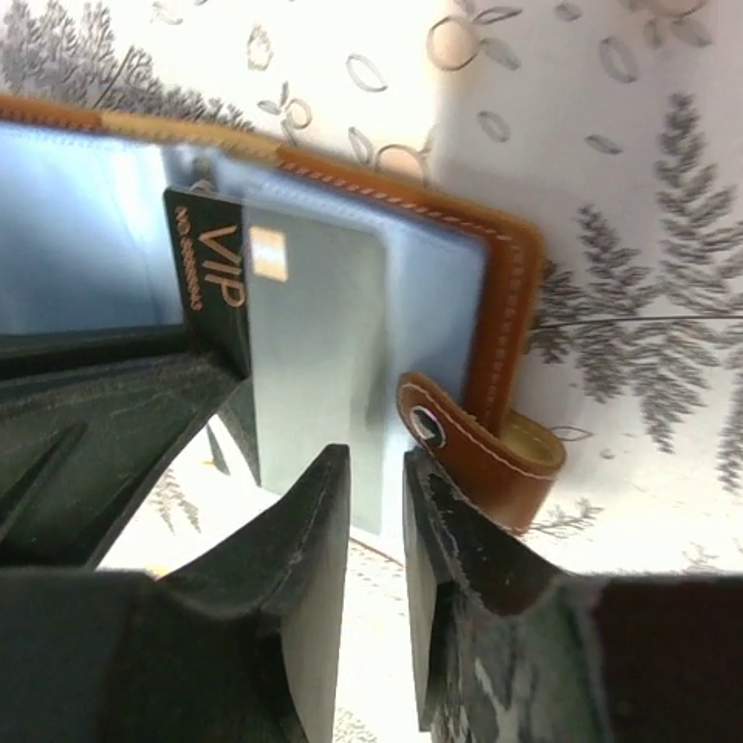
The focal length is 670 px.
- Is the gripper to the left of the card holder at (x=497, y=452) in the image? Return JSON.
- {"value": true}
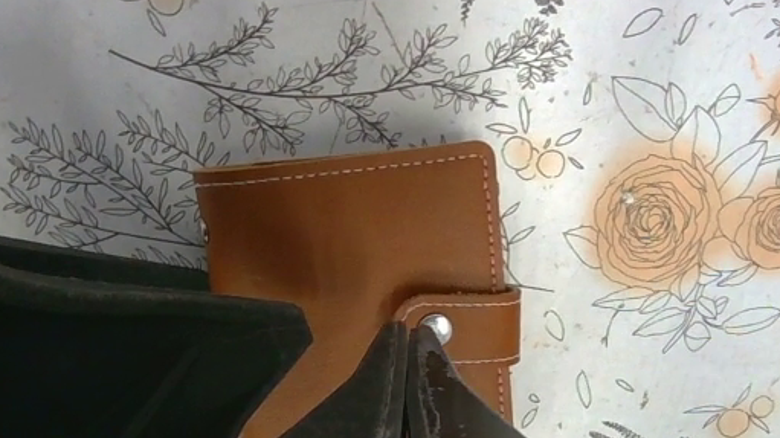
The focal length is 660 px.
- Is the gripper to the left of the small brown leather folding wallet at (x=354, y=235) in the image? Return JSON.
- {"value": false}
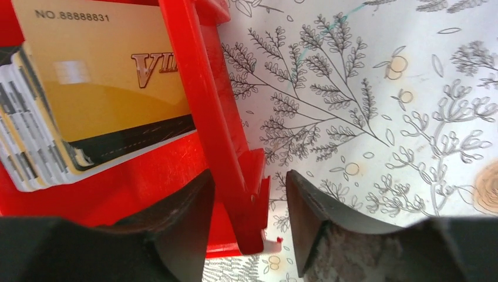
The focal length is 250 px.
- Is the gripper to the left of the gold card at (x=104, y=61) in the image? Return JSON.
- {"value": false}
